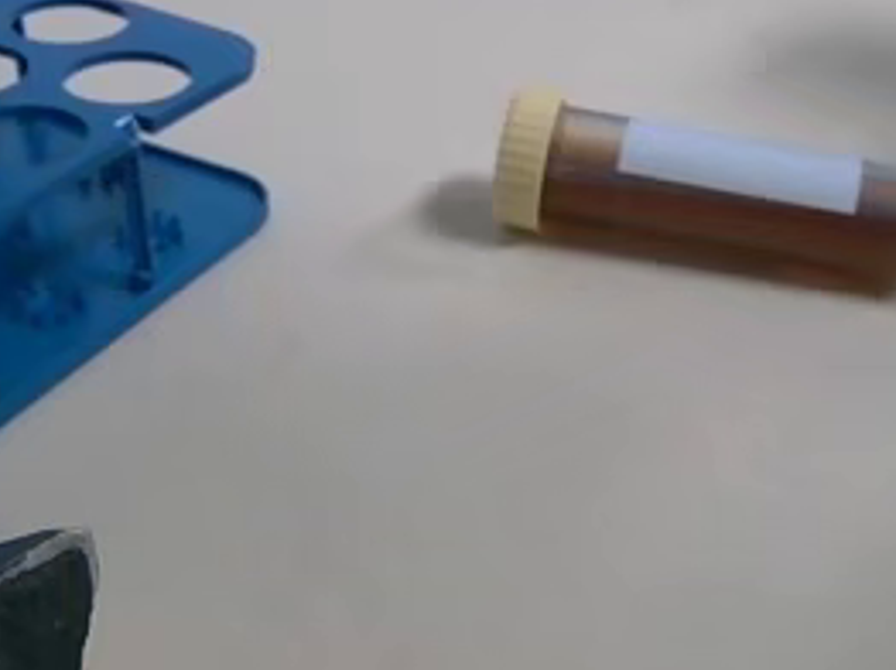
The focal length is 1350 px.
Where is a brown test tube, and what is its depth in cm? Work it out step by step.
Pixel: (586, 179)
Endpoints: (722, 264), (747, 140)
Size in pixels = sqrt((747 - 722)**2 + (264 - 140)**2) = 126 px
Real size ~ 3.0 cm
Depth = focal length * real size / size in pixels = 1350 * 3.0 / 126 = 32.1 cm
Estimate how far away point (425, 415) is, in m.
0.27
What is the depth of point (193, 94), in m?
0.29
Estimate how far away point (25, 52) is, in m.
0.30
